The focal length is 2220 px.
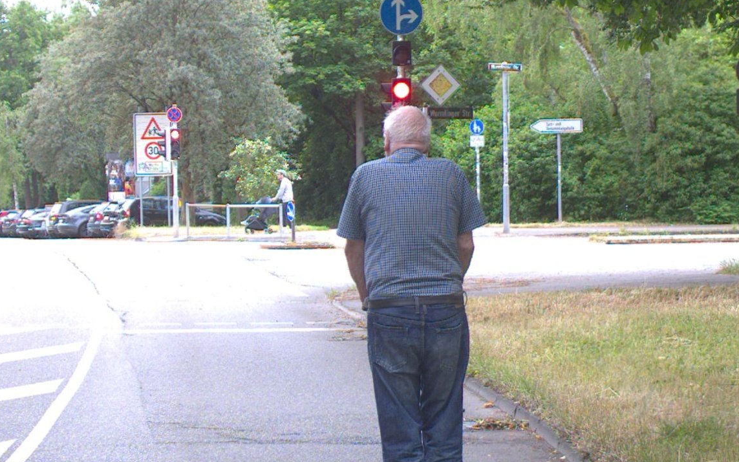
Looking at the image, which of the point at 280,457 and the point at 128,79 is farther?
the point at 128,79

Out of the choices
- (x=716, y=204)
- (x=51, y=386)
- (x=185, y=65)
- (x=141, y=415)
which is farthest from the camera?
(x=185, y=65)

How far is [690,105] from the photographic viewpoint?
62.1m

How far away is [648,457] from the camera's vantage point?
11.5 m

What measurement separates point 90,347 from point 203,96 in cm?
4670

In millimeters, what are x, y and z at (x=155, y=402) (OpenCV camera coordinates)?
(-1665, 1324, 17202)

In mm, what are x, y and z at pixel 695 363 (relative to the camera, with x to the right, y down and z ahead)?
(2313, 937, 15743)

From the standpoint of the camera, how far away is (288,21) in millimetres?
70231

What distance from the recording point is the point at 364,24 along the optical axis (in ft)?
260

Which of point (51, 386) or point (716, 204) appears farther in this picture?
point (716, 204)

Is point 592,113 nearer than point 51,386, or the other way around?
point 51,386

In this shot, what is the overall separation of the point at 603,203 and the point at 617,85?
332 centimetres

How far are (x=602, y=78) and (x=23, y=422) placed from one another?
48478 millimetres

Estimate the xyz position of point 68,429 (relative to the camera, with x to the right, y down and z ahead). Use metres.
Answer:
(-2.02, 1.33, 14.84)

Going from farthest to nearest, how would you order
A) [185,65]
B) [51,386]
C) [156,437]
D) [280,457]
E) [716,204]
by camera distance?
[185,65]
[716,204]
[51,386]
[156,437]
[280,457]

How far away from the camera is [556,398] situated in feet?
48.9

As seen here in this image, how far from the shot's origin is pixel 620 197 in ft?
204

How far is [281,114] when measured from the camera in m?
70.2

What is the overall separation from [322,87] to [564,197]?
60.9 feet

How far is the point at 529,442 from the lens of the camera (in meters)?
14.2

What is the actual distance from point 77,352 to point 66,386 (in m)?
4.03

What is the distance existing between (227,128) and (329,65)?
11524 millimetres

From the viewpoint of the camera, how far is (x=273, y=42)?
2770 inches
